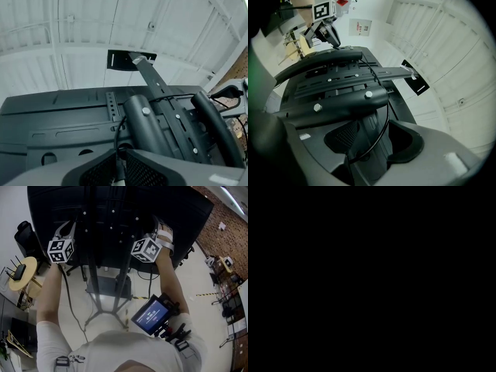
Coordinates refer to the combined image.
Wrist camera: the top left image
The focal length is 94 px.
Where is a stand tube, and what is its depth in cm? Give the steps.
Location: (141, 124)
Opposite edges: (131, 136), (158, 123)
Size in pixels = sqrt((158 - 131)^2 + (136 - 123)^2) = 30 px
True size ≈ 4.9 cm
Depth = focal length * true size / size in pixels = 94 * 4.9 / 30 = 15.4 cm
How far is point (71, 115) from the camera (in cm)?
26.7
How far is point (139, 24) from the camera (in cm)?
116.7
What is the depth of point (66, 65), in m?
1.419
